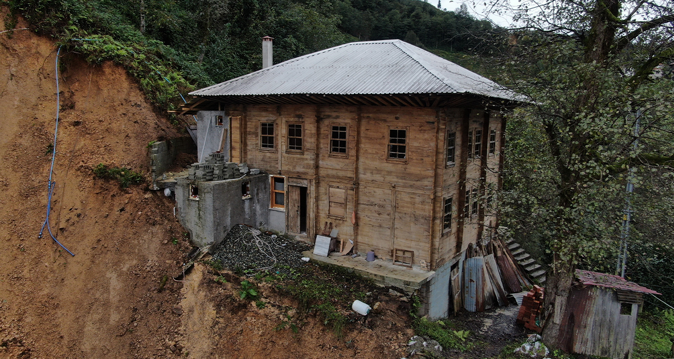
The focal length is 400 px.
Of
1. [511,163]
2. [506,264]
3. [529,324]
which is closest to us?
[511,163]

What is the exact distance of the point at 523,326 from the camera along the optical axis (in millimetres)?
14430

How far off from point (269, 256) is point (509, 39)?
10.8 meters

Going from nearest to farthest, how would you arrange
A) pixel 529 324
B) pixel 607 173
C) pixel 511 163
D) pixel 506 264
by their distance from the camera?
1. pixel 607 173
2. pixel 511 163
3. pixel 529 324
4. pixel 506 264

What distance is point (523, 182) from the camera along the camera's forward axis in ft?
36.5

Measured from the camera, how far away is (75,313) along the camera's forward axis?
13430 mm

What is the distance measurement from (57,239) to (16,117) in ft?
19.7

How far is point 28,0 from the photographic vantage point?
1836cm

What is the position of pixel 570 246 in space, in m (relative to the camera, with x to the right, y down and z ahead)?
(5.78, 1.66, 9.99)

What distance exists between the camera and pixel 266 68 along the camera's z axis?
18766 mm

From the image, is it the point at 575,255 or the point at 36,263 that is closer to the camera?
the point at 575,255

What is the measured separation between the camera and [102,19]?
20984 millimetres

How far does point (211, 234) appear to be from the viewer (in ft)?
50.5

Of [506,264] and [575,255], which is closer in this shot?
[575,255]

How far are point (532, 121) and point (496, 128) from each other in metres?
6.96

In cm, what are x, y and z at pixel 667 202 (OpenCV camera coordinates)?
(776, 54, 948)

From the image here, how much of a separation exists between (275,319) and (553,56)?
1092cm

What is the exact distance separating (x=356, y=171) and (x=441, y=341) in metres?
6.32

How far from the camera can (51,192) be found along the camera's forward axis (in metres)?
15.7

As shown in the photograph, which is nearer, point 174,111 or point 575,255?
point 575,255

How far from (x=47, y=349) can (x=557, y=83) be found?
16.5m

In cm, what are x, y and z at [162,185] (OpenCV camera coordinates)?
(-738, 24, 1703)

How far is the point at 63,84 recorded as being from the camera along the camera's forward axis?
18.3 meters
